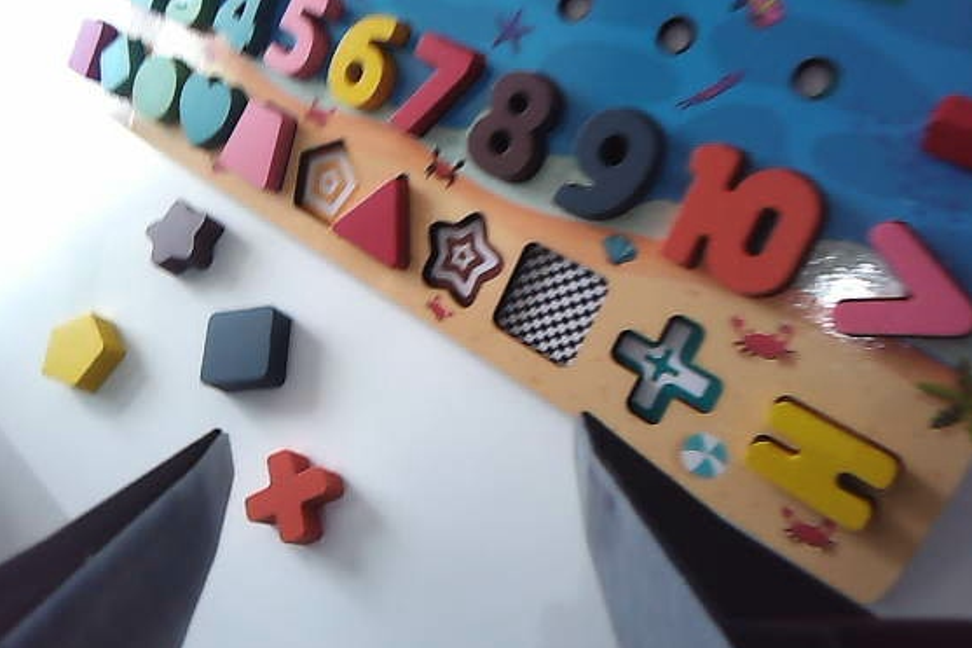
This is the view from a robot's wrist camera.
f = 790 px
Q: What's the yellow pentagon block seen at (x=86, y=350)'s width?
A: Around 33 millimeters, I'd say.
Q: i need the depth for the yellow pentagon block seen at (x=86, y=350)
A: Estimated at 345 millimeters.
